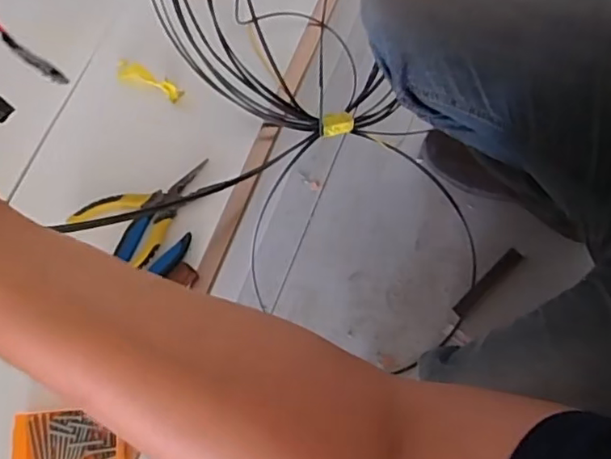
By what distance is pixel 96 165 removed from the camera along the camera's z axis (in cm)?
59.0

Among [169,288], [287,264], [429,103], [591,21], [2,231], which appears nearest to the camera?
[2,231]

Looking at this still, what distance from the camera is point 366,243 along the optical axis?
0.782 m

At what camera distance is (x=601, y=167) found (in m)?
0.484

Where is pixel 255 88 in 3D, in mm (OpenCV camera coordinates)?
(-52, -148, 592)

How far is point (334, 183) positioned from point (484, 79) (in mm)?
367

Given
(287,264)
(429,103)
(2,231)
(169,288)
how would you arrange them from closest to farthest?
(2,231) → (169,288) → (429,103) → (287,264)

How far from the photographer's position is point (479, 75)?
454 mm

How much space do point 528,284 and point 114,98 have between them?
1.851 feet

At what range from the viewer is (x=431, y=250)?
0.774 m

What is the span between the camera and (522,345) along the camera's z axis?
380 millimetres

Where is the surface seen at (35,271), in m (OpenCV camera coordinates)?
(-0.112, 0.018, 0.236)

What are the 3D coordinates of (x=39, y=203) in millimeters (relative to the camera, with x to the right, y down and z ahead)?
(-263, -26, 558)

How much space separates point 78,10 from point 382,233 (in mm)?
459

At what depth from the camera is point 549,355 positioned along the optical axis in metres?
0.362

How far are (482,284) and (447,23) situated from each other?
413 mm

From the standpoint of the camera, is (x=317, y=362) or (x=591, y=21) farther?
(x=591, y=21)

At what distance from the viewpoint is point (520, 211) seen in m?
0.766

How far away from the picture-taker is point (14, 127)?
0.560 meters

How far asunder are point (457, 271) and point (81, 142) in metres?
0.494

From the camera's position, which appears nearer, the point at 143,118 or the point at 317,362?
the point at 317,362

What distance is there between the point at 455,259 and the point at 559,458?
496mm

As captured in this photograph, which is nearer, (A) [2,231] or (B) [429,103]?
(A) [2,231]
